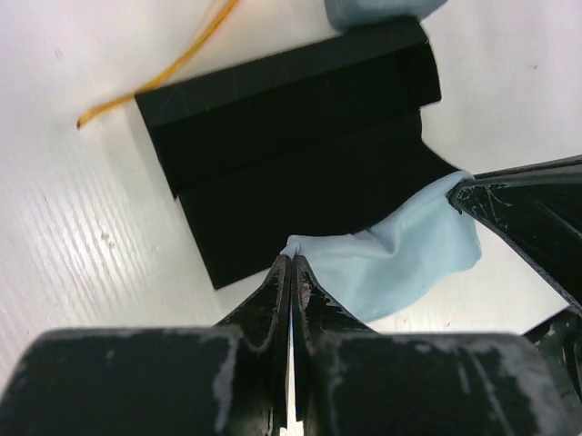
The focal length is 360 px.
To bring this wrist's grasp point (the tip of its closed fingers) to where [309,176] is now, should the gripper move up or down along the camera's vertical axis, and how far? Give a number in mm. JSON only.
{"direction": "up", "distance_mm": 43}

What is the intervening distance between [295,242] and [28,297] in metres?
0.137

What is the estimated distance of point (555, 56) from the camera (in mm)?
275

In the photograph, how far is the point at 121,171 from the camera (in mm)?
182

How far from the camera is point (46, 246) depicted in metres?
0.173

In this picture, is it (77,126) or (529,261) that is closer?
(529,261)

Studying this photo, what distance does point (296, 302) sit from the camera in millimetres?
94

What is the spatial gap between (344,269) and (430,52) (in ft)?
0.441

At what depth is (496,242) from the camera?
27.2 centimetres

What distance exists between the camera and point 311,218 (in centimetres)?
21.2

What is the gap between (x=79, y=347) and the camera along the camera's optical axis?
0.032 meters

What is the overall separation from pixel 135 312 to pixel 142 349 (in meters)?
0.178

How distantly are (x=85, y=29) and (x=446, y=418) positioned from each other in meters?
0.212

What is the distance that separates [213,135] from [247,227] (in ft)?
0.175

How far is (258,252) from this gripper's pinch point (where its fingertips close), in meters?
0.059

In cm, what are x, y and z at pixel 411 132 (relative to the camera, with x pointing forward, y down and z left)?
(23.3, -5.6, -7.6)

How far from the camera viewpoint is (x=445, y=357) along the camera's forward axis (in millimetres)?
32

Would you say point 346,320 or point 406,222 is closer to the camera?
point 346,320

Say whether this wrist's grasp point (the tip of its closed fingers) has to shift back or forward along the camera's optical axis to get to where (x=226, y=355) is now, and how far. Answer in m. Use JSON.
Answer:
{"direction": "back", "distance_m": 0.117}

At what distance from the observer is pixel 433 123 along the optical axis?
0.242 metres

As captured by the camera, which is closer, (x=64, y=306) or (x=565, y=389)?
(x=64, y=306)

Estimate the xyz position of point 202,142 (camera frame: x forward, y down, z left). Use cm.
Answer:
(18.9, -4.0, 5.0)

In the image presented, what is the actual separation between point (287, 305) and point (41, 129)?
0.513ft

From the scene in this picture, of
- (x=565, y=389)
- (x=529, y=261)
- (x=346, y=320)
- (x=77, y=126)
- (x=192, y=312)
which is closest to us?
(x=346, y=320)

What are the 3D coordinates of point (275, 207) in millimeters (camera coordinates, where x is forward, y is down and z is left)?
(204, -6, 12)

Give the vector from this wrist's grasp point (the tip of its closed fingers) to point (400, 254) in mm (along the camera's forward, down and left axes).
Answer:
(19, -1, -52)

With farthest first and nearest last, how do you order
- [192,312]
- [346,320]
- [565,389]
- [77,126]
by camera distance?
[565,389] > [192,312] > [77,126] > [346,320]
